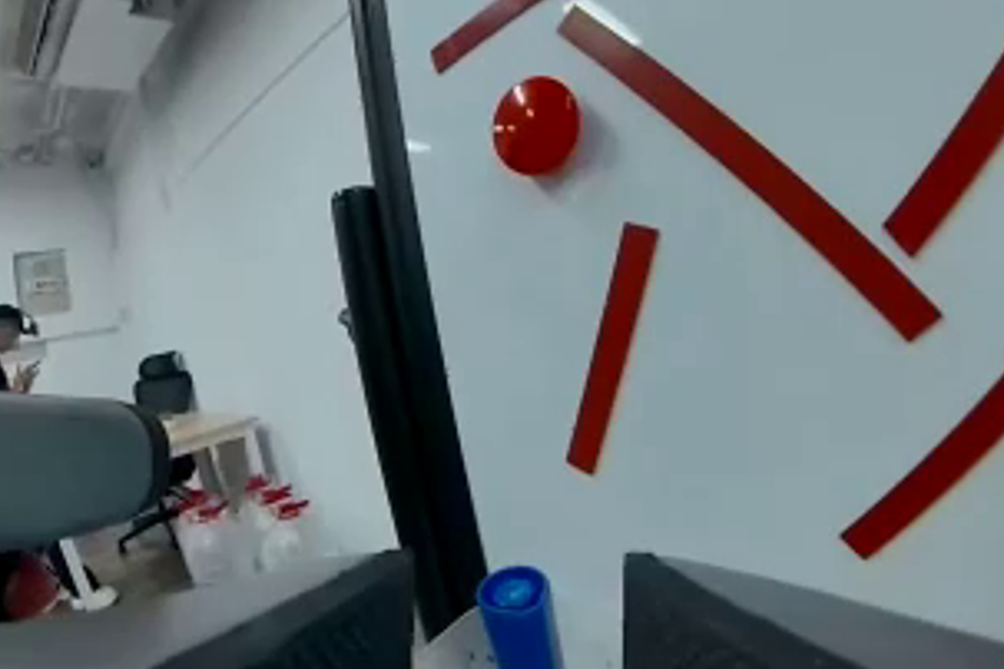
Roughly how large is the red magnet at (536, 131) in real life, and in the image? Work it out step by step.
Physical size ≈ 3.0 cm
Edge pixels: (536, 77), (536, 177)
Size in the image = 177 − 77 = 100 px
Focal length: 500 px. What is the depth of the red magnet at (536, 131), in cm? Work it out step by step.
Distance from the camera = focal length × physical size ÷ size in the image = 500 × 3.0 ÷ 100 = 15.0 cm
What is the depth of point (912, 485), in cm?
9.9
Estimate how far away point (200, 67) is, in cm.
232.2
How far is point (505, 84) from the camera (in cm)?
15.4
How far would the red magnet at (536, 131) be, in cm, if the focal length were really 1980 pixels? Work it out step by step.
Distance from the camera = focal length × physical size ÷ size in the image = 1980 × 3.0 ÷ 100 = 59.4 cm
